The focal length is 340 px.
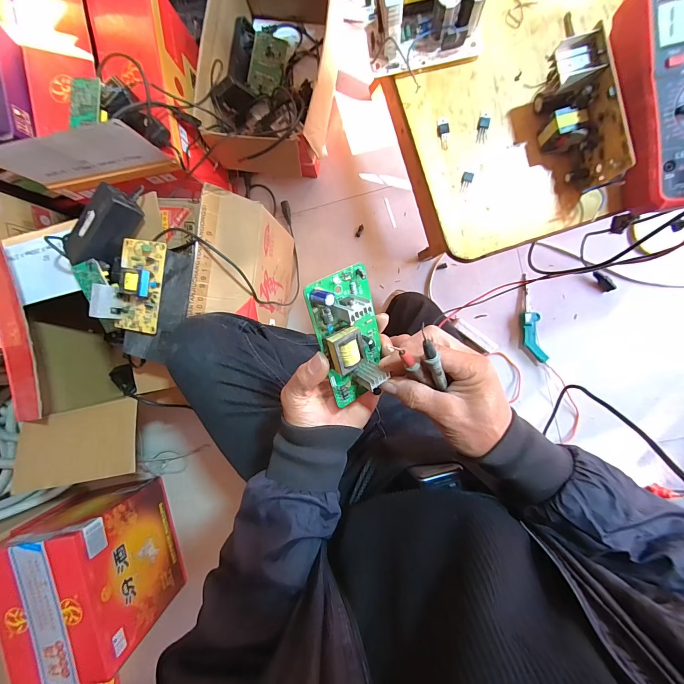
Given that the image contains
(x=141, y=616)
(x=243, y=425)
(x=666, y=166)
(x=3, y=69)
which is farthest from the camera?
(x=141, y=616)

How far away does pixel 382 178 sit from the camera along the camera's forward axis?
0.87 m

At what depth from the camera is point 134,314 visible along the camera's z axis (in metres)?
0.57

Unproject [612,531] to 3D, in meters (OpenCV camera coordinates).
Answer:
(0.216, 0.152, 0.269)

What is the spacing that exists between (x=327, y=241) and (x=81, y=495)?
1.02m

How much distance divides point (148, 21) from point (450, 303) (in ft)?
2.85

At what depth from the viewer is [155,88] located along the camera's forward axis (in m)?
0.63

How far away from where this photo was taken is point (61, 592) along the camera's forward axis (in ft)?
2.33

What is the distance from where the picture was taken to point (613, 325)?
0.85 m

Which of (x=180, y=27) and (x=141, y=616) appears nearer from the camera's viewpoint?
(x=180, y=27)

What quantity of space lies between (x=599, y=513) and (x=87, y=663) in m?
1.02

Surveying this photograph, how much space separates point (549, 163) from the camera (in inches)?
13.06

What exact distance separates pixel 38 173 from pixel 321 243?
58.2 cm

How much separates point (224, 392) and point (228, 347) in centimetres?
6.6

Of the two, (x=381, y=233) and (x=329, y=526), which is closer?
(x=329, y=526)

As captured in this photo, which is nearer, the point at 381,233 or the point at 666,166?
the point at 666,166

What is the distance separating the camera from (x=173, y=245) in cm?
63.7

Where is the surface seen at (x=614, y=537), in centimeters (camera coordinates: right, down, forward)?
(22.3, 15.9, 27.5)

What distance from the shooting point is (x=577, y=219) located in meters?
0.33

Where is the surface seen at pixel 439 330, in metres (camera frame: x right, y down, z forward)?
(0.094, -0.011, 0.326)

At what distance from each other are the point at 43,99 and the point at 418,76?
0.81 meters

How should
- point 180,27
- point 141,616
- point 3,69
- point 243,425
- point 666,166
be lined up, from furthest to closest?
point 141,616, point 180,27, point 3,69, point 243,425, point 666,166

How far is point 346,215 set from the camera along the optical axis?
89.8cm
